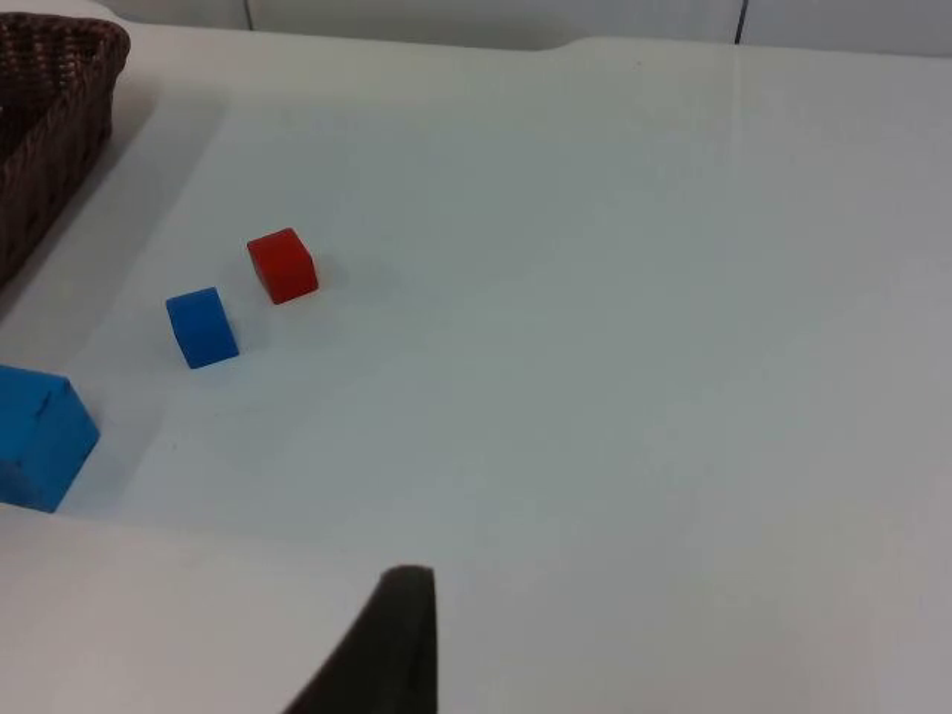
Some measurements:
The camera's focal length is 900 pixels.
If paper is unrolled rightward across the image from beyond both, which of the small blue cube located at x=197, y=313 or the large blue block located at x=48, y=430 vanishes under it first? The large blue block.
When the large blue block located at x=48, y=430 is pulled away from the small red block located at x=283, y=261, which side of the large blue block located at x=48, y=430 goes first, left or right? Left.
If this photo were rotated a quarter turn clockwise, which part would the small blue cube located at x=197, y=313 end up in, bottom or top? Top.
